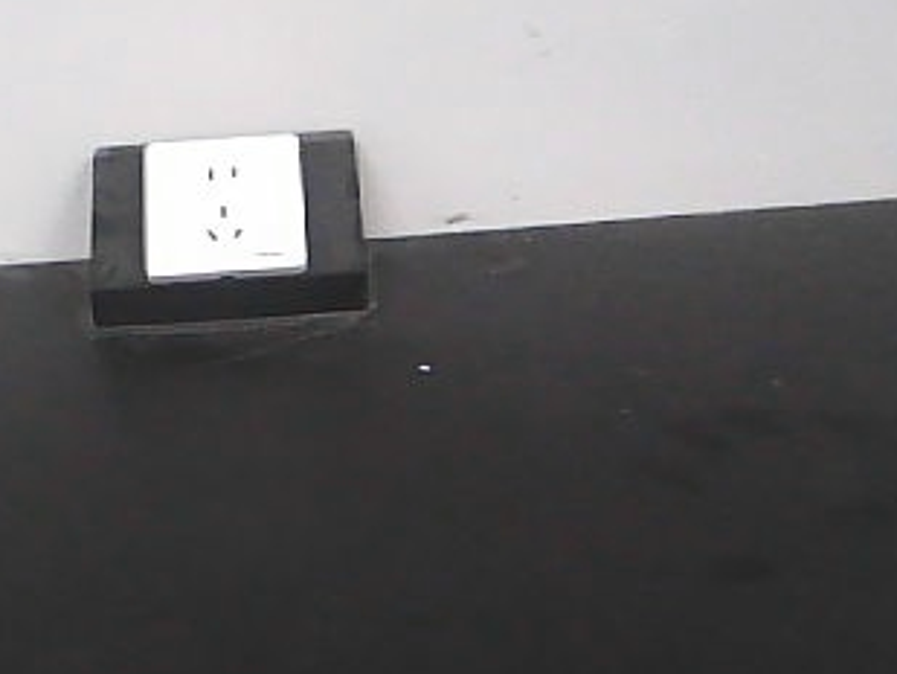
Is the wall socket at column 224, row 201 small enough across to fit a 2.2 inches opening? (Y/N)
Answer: N
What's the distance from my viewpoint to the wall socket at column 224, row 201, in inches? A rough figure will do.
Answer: Depth: 30 inches.
